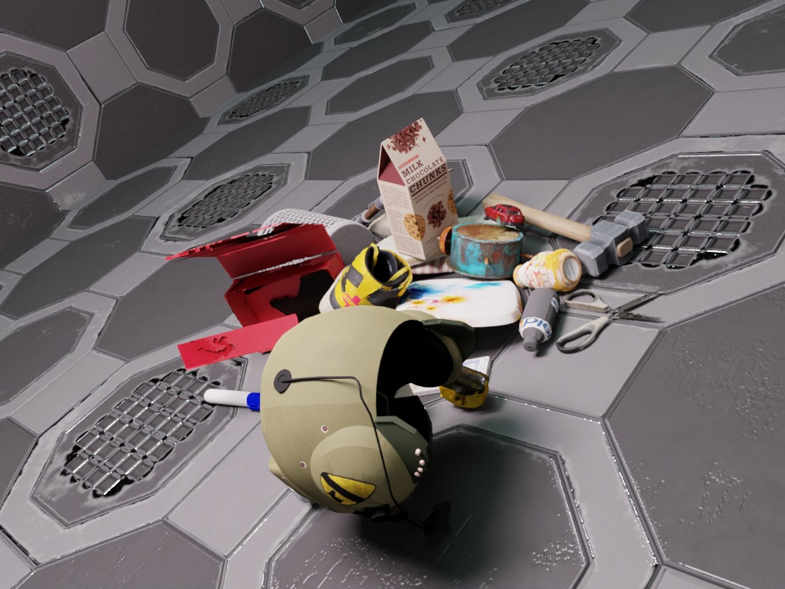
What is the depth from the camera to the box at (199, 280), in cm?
119.1
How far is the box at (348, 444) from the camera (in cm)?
98.7
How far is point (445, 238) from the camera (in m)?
1.29
